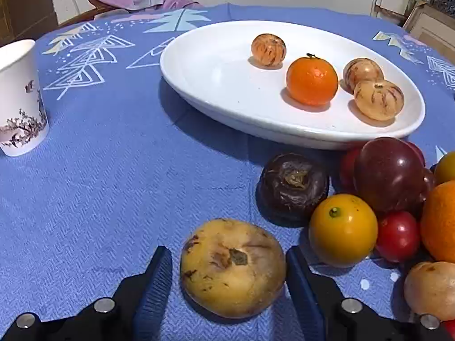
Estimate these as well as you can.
**Question:** If the yellow spotted fruit near (232, 267) and the paper cup were slid sideways until both sat on one line of sight from the camera, which would block the view of the other, the yellow spotted fruit near (232, 267) or the paper cup?
**Answer:** The yellow spotted fruit.

**Question:** Tap the yellow spotted fruit near (232, 267) on its side farthest from the paper cup. Does it scoot right or left as the camera sees it?
**Answer:** Left.

**Question:** Using the usual image convention with the origin at the top-left corner, which has a greater row index: the paper cup or the yellow spotted fruit near (232, 267)?
**Answer:** The yellow spotted fruit.

**Question:** Counting the yellow spotted fruit near (232, 267) and the paper cup, how many lie further left in the image than the paper cup: none or one?
**Answer:** None.

**Question:** If someone wrongly assumed the paper cup and the yellow spotted fruit near (232, 267) were equally far from the camera, would they underestimate or overestimate how big the yellow spotted fruit near (232, 267) is compared with the paper cup?
**Answer:** Overestimate.

